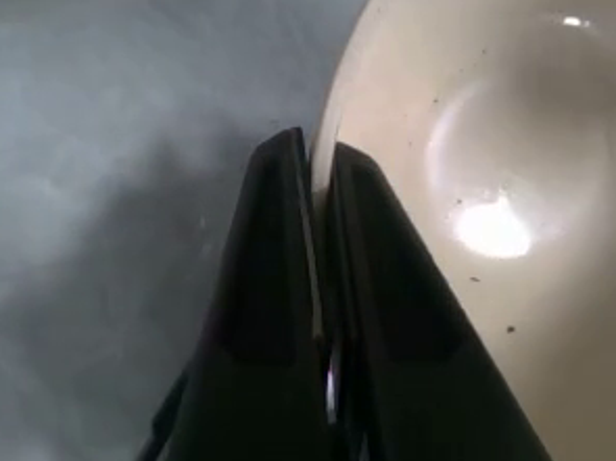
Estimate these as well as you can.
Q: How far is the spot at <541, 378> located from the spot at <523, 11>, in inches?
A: 3 inches.
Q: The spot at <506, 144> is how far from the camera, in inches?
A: 7 inches.
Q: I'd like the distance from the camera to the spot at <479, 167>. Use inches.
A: 7 inches.
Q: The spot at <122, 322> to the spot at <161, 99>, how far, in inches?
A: 9 inches.
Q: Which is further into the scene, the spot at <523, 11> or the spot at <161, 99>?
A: The spot at <161, 99>.
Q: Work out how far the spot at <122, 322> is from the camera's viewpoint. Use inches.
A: 28 inches.
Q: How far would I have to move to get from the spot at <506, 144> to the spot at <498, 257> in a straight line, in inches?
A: 1 inch.
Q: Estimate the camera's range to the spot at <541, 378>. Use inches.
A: 7 inches.
